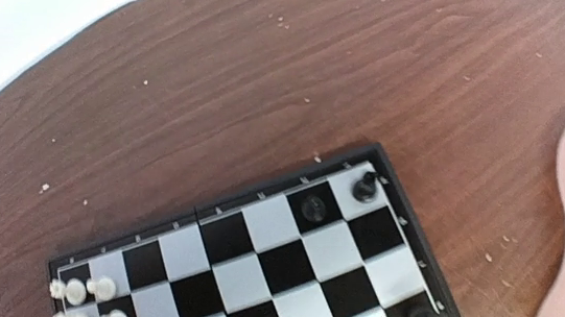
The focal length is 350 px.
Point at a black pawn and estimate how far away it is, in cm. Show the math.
Pixel: (363, 190)
Edge pixels: (363, 201), (365, 173)
Span in the image = √((365 − 363)² + (201 − 173)²) = 28 px
Physical span ≈ 1.9 cm
Distance = focal length × physical span ÷ span in the image = 350 × 1.9 ÷ 28 = 23.8 cm
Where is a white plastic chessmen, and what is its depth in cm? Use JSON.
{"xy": [103, 289], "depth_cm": 20.0}
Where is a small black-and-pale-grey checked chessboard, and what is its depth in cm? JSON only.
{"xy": [241, 263], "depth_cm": 22.0}
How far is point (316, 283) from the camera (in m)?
0.215
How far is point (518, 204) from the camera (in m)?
0.254
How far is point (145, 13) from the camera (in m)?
0.338
